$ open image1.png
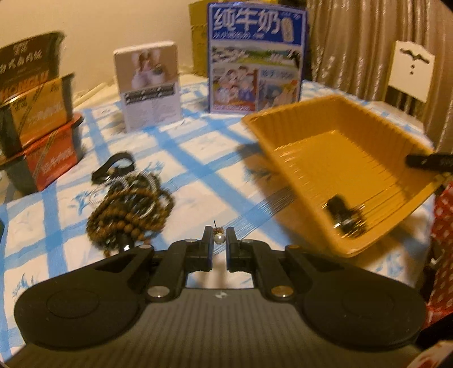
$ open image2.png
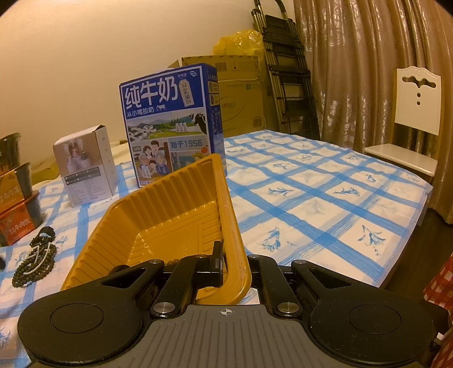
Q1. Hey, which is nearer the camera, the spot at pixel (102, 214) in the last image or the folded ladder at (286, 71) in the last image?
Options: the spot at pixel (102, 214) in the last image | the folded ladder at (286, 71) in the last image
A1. the spot at pixel (102, 214) in the last image

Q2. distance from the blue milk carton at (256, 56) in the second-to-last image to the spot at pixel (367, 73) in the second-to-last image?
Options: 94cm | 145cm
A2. 145cm

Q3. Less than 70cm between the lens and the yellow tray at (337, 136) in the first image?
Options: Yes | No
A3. Yes

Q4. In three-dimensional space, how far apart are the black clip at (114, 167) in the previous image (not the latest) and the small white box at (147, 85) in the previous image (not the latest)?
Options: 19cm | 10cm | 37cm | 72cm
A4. 19cm

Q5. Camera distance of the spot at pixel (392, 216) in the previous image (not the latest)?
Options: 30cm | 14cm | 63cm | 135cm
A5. 14cm

